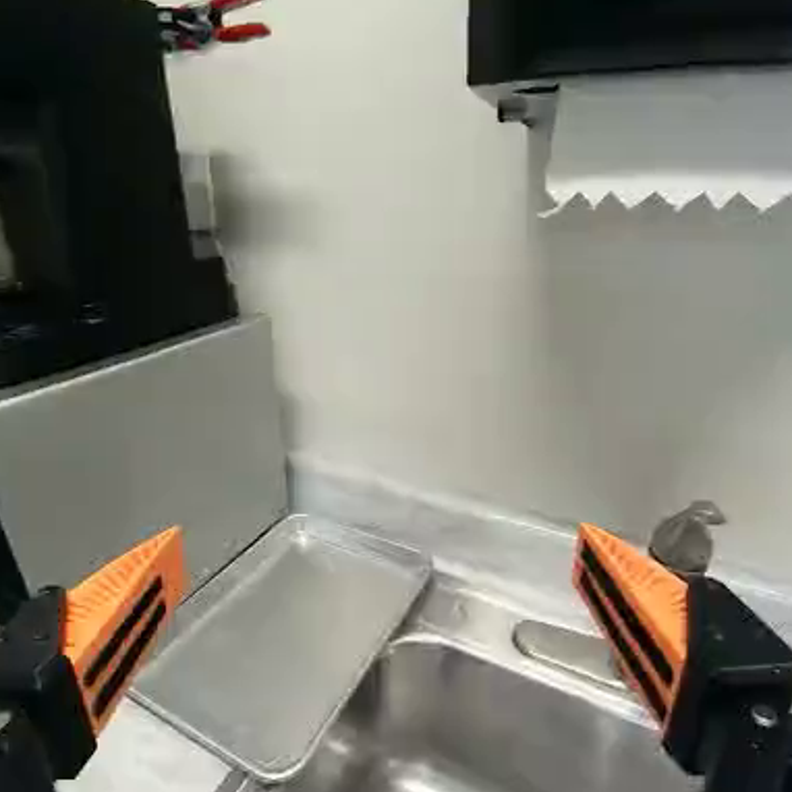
Drag the paper towel dispenser horizontally toward the nearest side edge of the frame. Which of its sides is at the back, right or left?
Answer: left
If you covered the half of the photo that doesn't show the paper towel dispenser, which half would stay visible, right or left?
Answer: right
